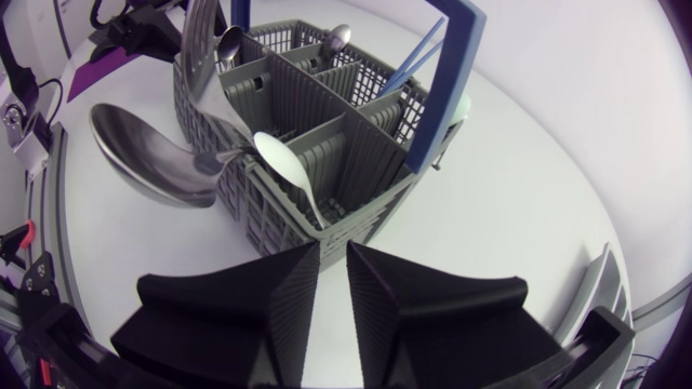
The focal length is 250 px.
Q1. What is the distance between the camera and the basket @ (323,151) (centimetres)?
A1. 17.6cm

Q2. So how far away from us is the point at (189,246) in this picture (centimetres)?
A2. 19.8cm

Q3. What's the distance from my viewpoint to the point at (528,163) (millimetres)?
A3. 349mm

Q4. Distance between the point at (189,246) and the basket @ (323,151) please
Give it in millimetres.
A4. 156mm

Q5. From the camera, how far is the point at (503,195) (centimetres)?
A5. 29.4cm

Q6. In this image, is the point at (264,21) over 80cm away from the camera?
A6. no

